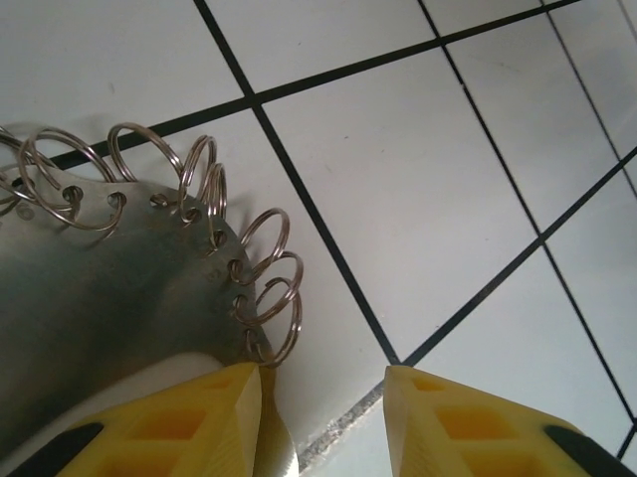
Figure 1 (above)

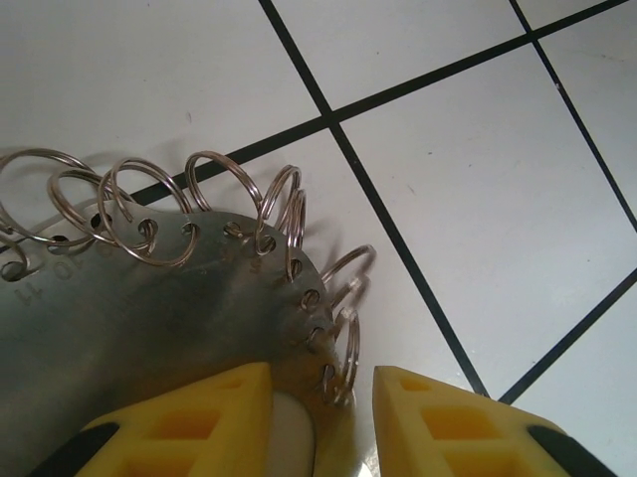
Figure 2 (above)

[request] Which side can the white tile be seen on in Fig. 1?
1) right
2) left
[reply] 1
